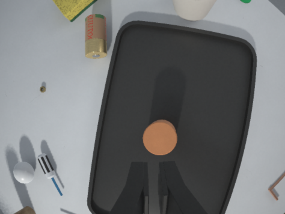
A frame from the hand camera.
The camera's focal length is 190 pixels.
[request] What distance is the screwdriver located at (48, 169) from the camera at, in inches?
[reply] That's 10.5 in.
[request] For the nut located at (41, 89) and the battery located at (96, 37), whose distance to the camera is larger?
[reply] The nut sits farther back.
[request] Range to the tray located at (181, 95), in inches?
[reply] Approximately 9.9 in.
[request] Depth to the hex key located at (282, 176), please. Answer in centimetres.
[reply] The depth is 22.3 cm.
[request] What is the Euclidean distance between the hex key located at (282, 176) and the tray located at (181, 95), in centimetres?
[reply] Roughly 21.5 cm in a straight line.
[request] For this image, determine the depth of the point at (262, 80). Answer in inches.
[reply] It's about 9.3 in away.
